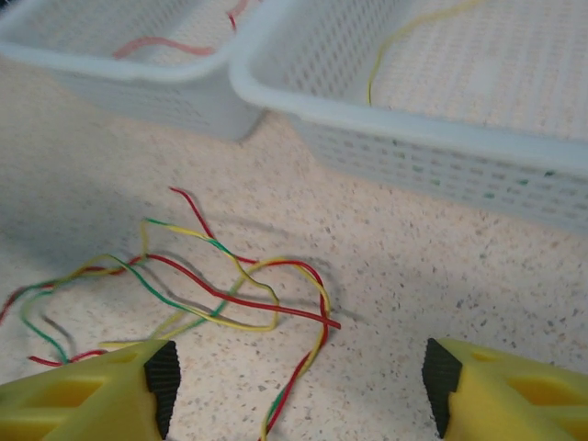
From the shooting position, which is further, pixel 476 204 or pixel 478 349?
pixel 476 204

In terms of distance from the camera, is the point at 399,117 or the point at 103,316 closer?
the point at 399,117

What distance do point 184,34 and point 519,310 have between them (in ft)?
1.483

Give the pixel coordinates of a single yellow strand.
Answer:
[395, 37]

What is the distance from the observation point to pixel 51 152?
37.6 centimetres

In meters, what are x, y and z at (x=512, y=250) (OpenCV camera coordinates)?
(0.137, 0.017, 0.225)

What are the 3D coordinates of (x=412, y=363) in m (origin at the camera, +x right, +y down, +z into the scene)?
(0.066, 0.079, 0.203)

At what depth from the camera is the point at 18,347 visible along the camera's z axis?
26.0cm

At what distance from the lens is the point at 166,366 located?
0.088 metres

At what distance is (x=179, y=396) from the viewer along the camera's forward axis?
22.0 centimetres

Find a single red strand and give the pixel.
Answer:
[153,41]

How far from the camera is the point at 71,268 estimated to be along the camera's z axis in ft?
0.947

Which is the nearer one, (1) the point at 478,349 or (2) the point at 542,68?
(1) the point at 478,349

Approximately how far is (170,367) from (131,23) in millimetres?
436

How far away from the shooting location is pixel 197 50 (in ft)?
1.351

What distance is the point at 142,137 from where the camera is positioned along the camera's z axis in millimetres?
358

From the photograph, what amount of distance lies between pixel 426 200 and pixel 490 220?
4.3 centimetres

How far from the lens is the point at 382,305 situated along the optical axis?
0.224 m

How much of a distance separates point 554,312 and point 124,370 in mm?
224
